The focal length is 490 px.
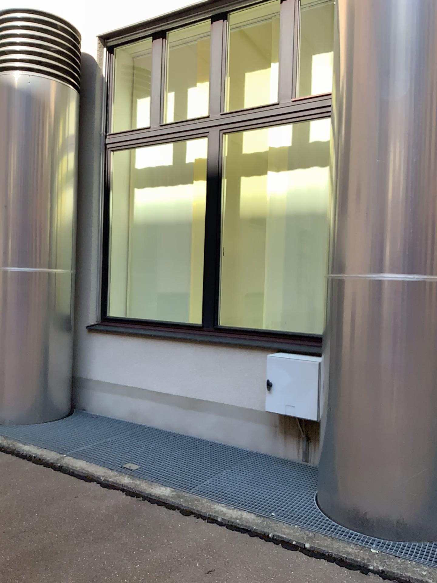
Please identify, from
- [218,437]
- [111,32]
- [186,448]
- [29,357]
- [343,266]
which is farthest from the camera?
[111,32]

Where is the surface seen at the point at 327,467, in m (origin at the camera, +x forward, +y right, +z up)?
(2.65, 0.59, -0.96)

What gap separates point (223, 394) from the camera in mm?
3939

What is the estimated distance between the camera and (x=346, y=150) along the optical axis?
257 cm

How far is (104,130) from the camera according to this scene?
484 cm

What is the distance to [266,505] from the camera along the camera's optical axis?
2748mm

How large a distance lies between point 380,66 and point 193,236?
262 centimetres

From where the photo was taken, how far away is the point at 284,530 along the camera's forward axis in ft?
8.20

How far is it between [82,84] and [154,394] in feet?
9.77

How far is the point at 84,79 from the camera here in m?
4.62

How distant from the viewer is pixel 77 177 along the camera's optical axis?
4758 millimetres

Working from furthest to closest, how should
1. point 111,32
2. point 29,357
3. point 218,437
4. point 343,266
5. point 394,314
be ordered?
point 111,32 → point 29,357 → point 218,437 → point 343,266 → point 394,314

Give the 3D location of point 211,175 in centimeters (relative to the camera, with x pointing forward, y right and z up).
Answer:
(464, -7, 109)

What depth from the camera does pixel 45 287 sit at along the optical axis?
426 cm

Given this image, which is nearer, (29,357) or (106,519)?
(106,519)

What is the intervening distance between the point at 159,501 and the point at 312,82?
137 inches

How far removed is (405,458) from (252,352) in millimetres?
1569

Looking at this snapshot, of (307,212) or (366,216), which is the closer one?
(366,216)

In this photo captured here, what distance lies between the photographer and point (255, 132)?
4402mm

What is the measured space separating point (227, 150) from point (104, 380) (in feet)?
8.08

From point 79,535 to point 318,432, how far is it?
1739 mm

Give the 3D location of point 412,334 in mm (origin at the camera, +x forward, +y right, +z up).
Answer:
(2408, 952, -222)

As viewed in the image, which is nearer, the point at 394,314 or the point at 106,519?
the point at 394,314
